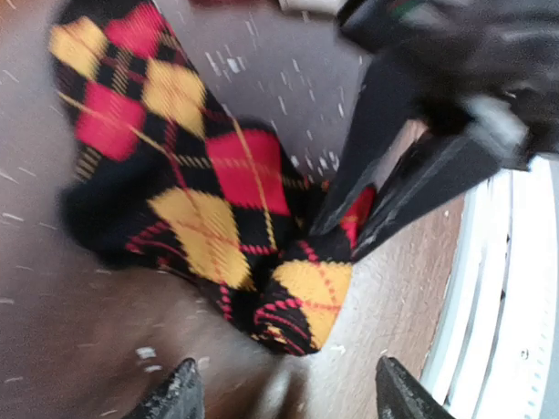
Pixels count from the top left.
Input: What is the distance between the camera and the white rail at [497, 291] (millimeters)?
Output: approximately 175 mm
Input: Range to the argyle socks at [205, 199] (millimeters)?
Output: approximately 135 mm
Input: How far off is the spot at [343, 36] from whoever took this picture (millimeters)?
Output: approximately 89 mm
Input: Please verify whether the lens is less than 200 mm from the spot at [338, 229]. Return a boolean.
Output: true
Input: From the viewpoint of this shot, is the spot at [325, 129] under 260 mm away? Return a boolean.
Output: true
Input: Which is nearer to the camera, would you say: the spot at [51, 102] or the spot at [243, 60]?
Output: the spot at [51, 102]
Input: How far is the spot at [446, 116] from me, looking through this camera (millimeters)?
Output: approximately 93 mm
